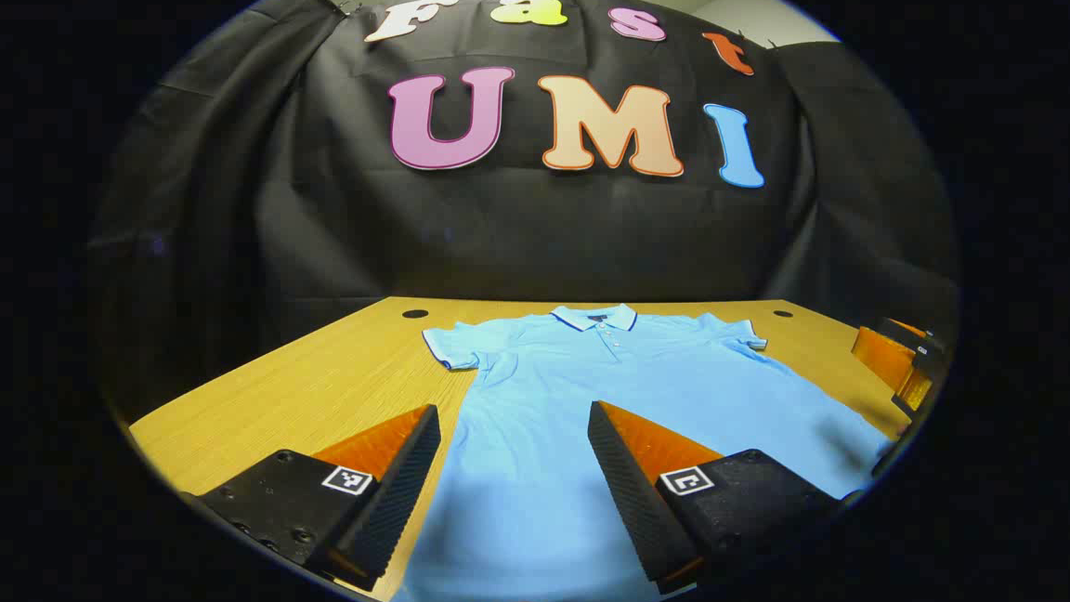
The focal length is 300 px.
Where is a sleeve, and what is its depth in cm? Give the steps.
Location: (458, 346)
Edge pixels: (429, 348), (513, 341)
Span in the image = √((513 − 429)² + (348 − 341)²) = 84 px
Physical span ≈ 11.8 cm
Distance = focal length × physical span / span in the image = 300 × 11.8 / 84 = 42.1 cm
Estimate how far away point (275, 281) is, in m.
0.604
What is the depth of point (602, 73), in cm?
54.3
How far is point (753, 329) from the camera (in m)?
0.392
